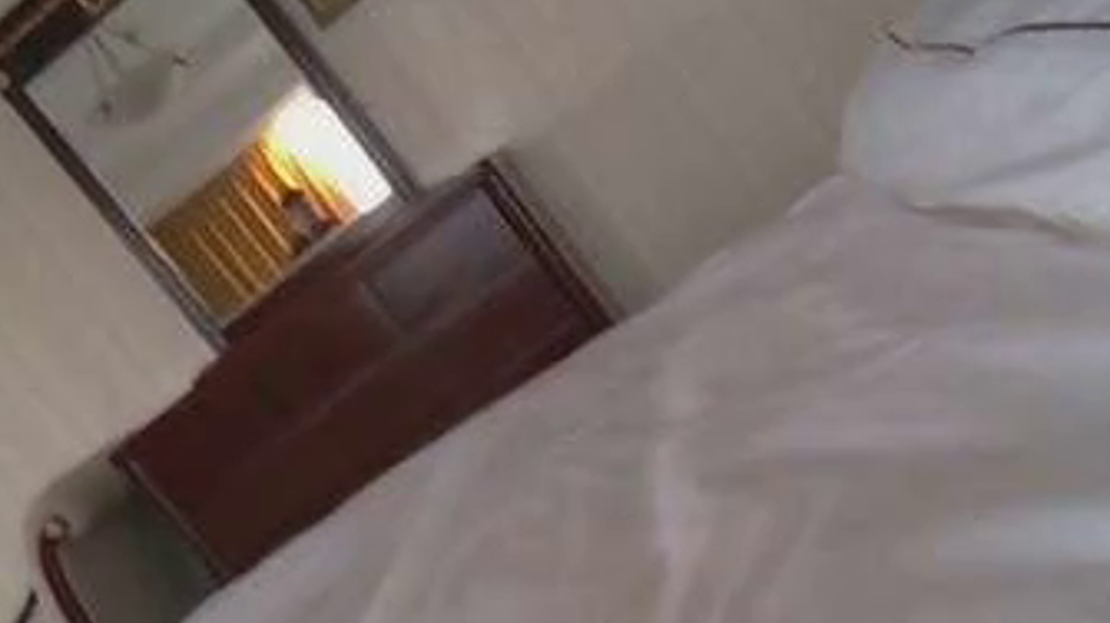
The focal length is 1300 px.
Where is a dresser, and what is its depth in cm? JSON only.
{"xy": [419, 316], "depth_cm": 305.3}
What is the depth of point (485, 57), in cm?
333.6
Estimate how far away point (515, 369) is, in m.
3.07
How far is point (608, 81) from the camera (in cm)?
334.1
